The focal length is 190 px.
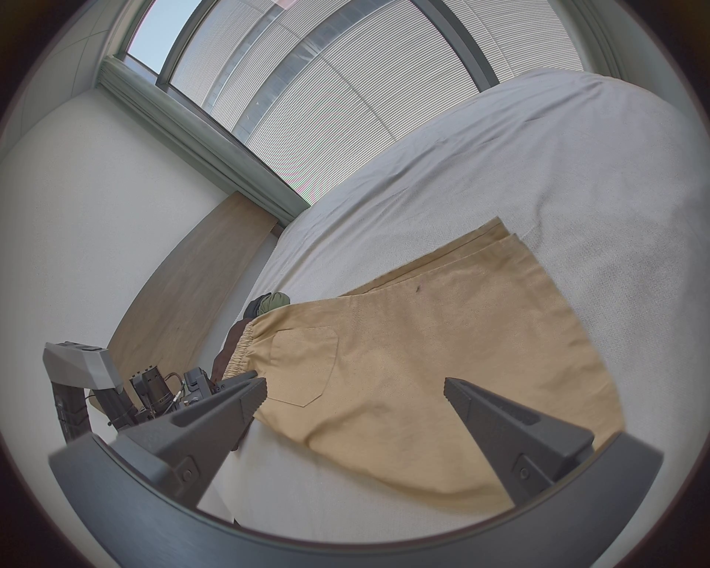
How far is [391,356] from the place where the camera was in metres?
0.202

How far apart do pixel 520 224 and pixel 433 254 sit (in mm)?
120

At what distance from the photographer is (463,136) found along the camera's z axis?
405mm

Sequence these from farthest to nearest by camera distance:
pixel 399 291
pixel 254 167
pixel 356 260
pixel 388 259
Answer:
pixel 254 167, pixel 356 260, pixel 388 259, pixel 399 291

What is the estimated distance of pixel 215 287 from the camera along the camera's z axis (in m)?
0.884

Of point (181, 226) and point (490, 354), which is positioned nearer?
point (490, 354)

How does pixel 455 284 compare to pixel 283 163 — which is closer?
pixel 455 284

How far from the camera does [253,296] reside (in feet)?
2.768

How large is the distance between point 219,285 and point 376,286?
97.8 cm

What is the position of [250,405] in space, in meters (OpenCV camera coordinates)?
(-0.048, 0.056, 0.073)

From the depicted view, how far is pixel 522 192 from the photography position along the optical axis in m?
0.198

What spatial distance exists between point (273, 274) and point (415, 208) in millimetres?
664

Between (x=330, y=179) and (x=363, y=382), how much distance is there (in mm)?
1299

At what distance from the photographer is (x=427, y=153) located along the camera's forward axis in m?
0.485

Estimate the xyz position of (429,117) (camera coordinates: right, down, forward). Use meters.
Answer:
(0.424, -0.947, 0.833)

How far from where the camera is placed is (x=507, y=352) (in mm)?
128

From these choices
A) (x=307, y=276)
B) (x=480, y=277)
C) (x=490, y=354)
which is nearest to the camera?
(x=490, y=354)

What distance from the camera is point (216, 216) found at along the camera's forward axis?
1012 mm

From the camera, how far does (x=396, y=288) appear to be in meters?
0.257

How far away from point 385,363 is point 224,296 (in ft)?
3.334

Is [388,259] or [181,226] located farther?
[181,226]

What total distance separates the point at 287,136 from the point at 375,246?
45.33 inches

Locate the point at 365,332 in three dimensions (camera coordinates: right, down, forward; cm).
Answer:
(1.4, 6.2, 24.4)
